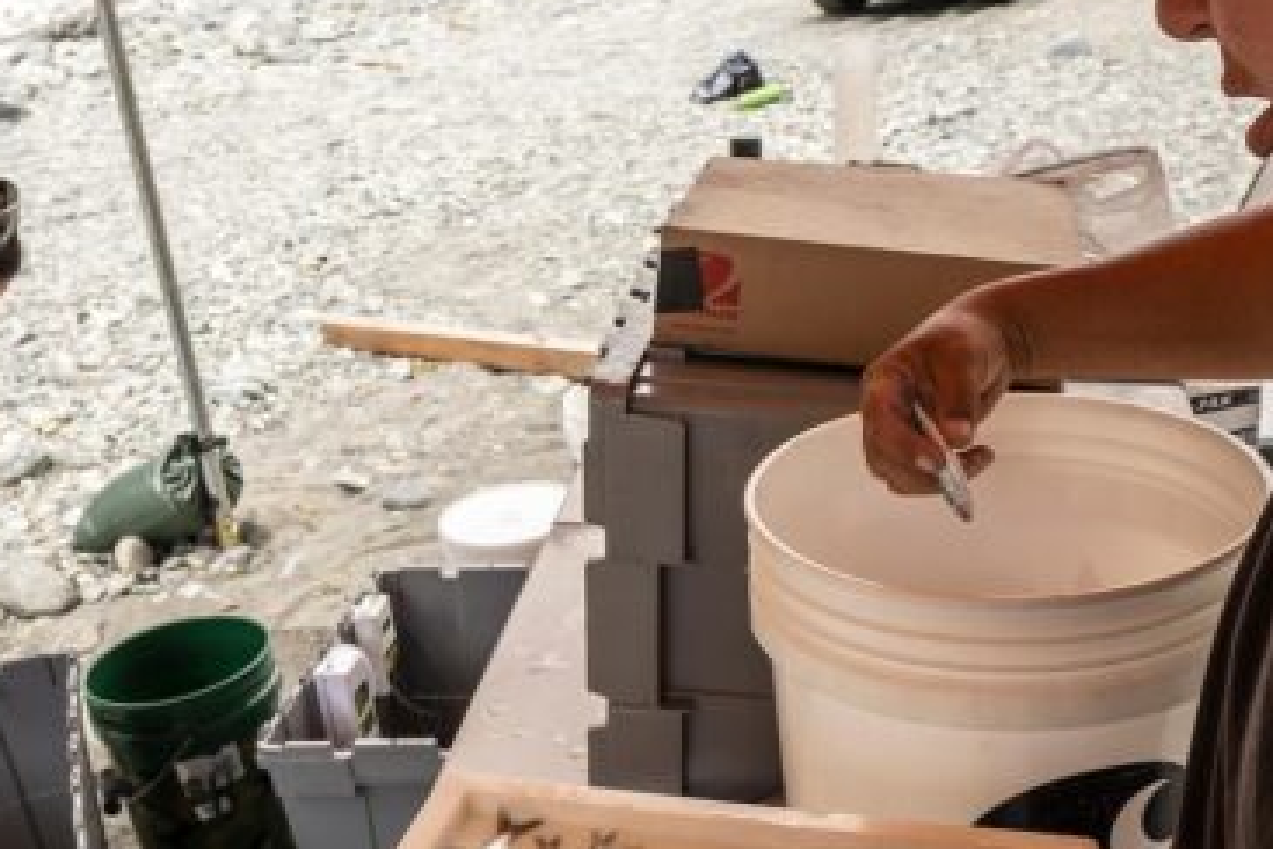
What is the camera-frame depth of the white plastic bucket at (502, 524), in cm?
311.1
